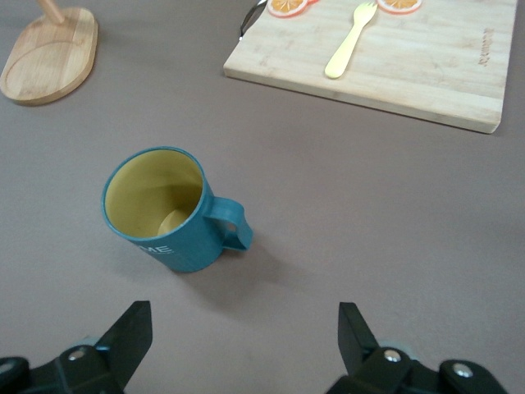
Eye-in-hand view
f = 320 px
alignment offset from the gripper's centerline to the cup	Left: 9.2 centimetres, then up: 4.4 centimetres
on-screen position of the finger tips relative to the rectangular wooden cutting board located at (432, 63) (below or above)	Below
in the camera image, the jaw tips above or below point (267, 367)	Above
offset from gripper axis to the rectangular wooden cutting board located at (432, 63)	Right: 21.1 centimetres, then up: 20.7 centimetres
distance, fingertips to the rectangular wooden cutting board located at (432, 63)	37.6 centimetres
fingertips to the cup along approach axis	15.2 centimetres
